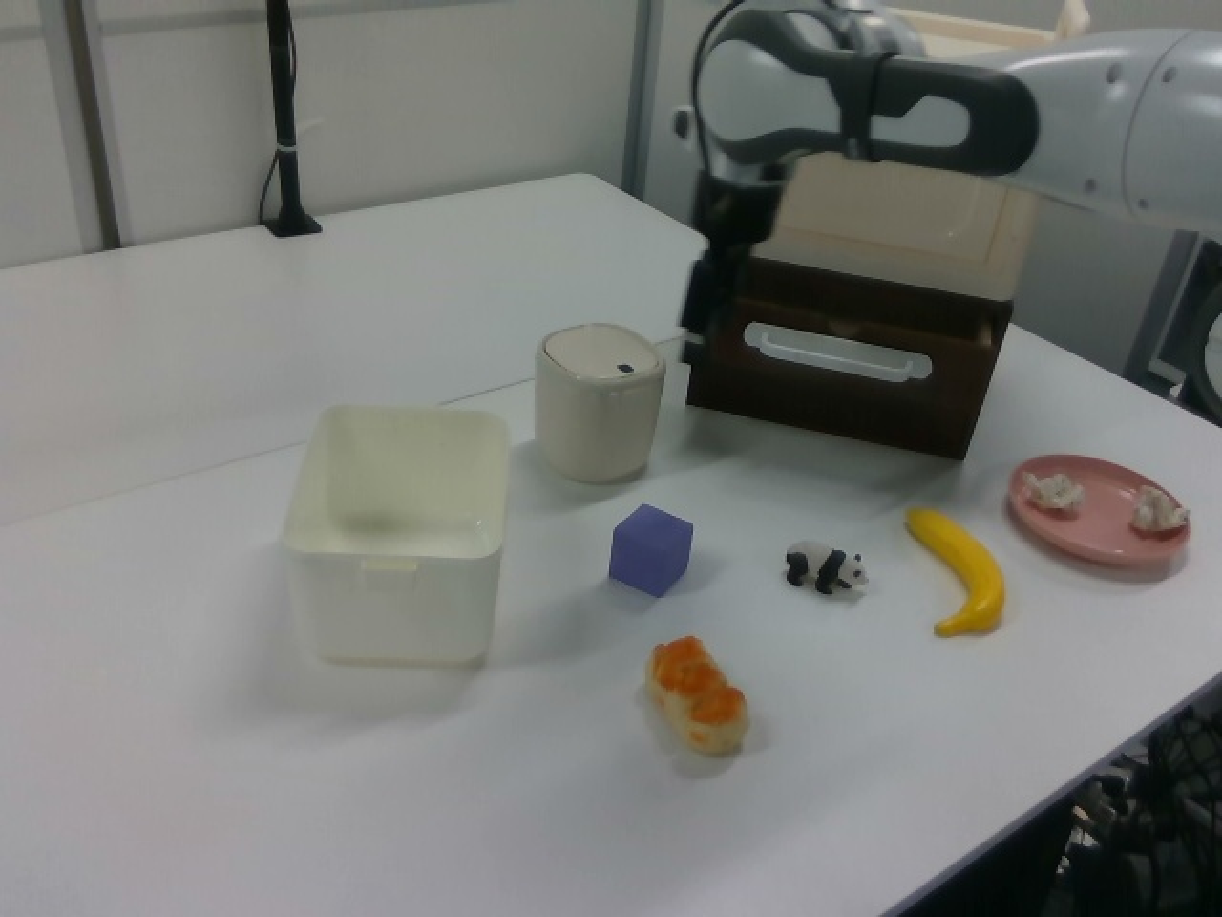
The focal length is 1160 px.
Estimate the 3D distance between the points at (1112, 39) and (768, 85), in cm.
21.2
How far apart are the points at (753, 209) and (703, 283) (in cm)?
7.4
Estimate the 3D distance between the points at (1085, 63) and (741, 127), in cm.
22.5
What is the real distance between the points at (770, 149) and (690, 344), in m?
0.250
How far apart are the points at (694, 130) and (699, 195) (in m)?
0.054
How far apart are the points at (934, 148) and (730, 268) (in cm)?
30.4
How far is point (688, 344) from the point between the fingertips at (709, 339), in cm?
5.2
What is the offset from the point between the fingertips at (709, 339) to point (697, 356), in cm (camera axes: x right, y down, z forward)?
-1.4, 2.0, -5.2
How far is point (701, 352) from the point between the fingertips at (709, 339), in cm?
5.9
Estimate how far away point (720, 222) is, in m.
0.980
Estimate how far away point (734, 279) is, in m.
1.011
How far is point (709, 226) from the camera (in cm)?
98.7
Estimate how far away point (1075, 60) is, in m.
0.678
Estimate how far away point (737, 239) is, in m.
0.984
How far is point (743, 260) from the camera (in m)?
1.012
